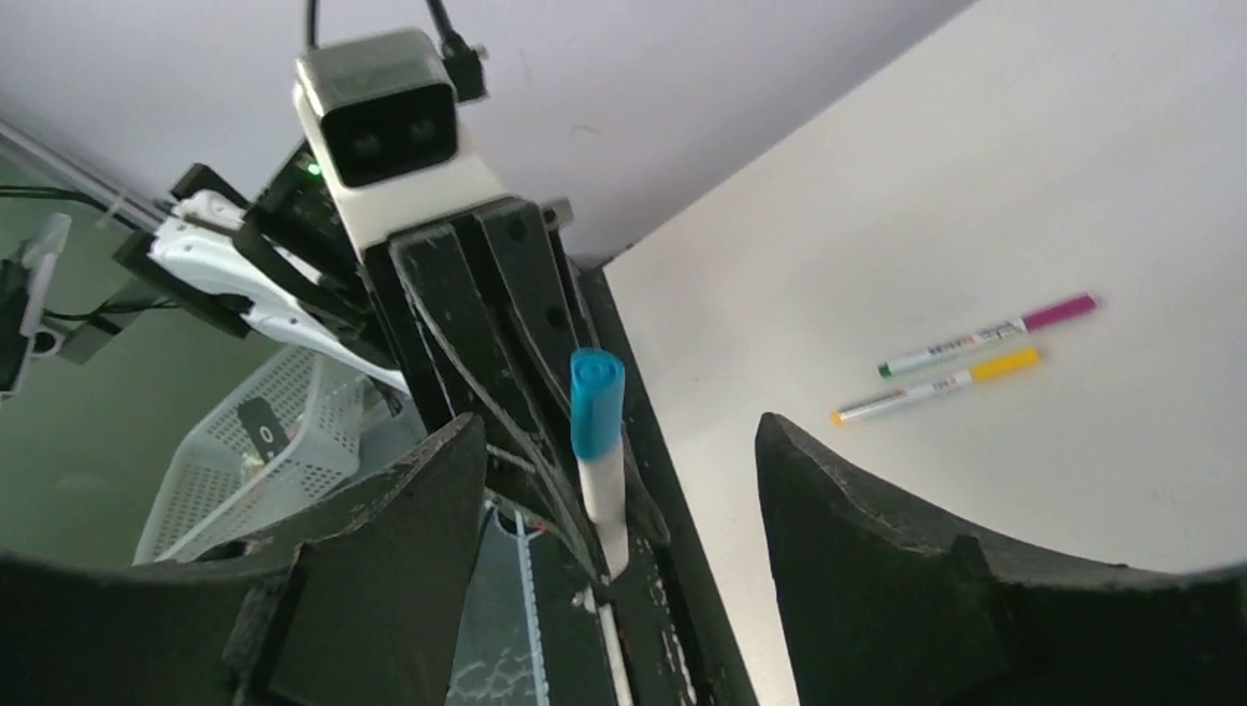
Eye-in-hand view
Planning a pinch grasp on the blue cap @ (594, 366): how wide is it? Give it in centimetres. Looks like 1.2 cm.
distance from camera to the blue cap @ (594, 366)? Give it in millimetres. 143 mm from the camera.
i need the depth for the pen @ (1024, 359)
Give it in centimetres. Roughly 42.2 cm from the viewpoint.
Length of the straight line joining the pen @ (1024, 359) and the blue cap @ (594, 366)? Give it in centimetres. I get 39.0 cm.
